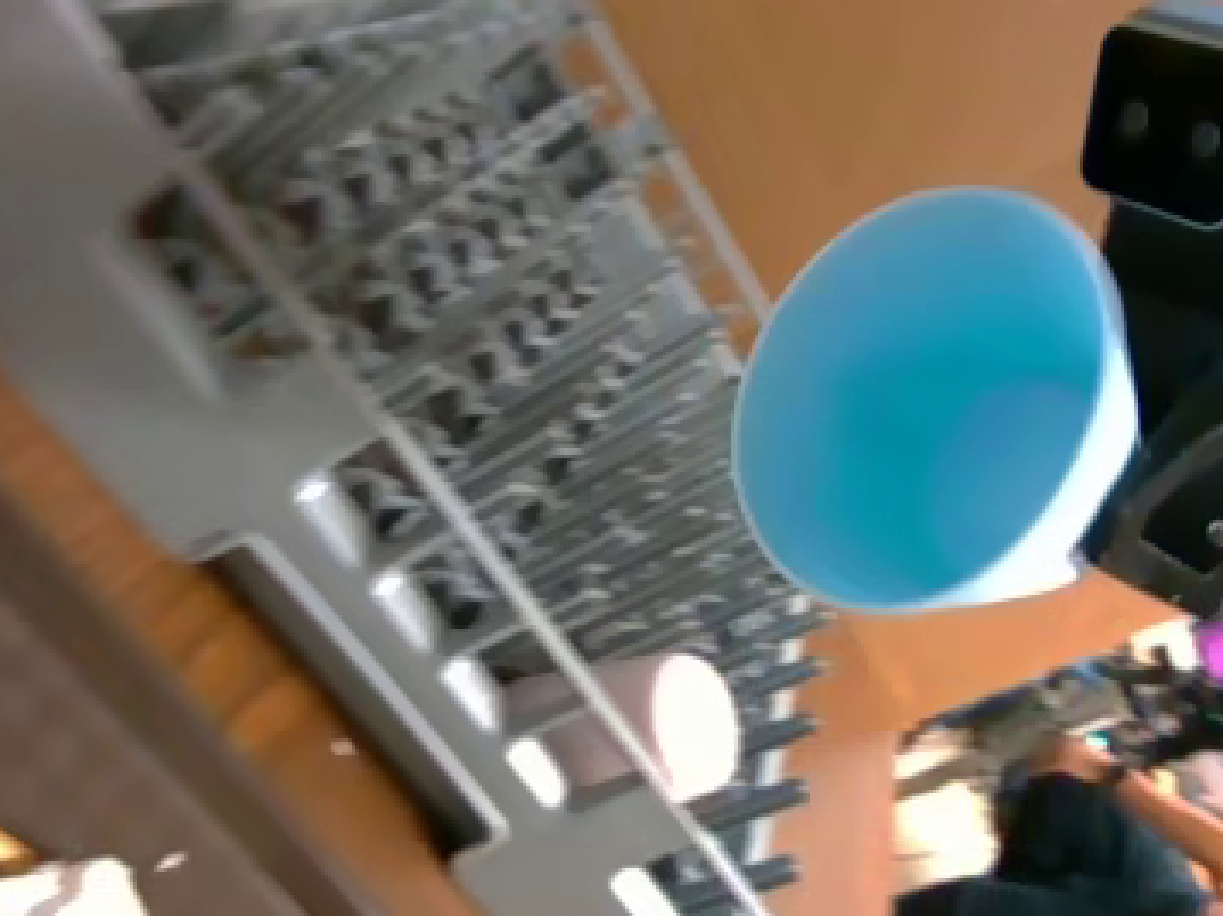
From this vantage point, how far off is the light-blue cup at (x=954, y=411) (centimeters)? About 22.1 cm.
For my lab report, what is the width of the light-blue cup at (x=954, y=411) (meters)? About 0.076 m.
